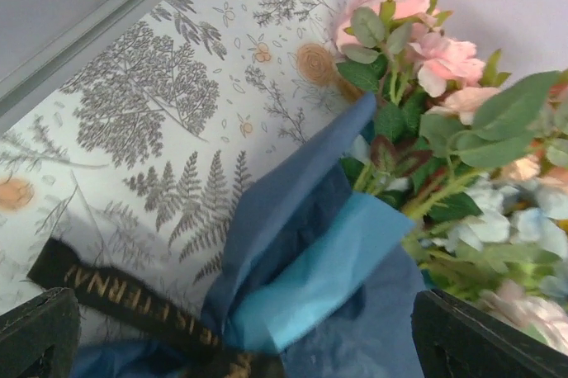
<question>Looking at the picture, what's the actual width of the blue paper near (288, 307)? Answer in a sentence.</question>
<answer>I'd put it at 35 mm.</answer>
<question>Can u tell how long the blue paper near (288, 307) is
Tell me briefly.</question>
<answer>Around 104 mm long.</answer>
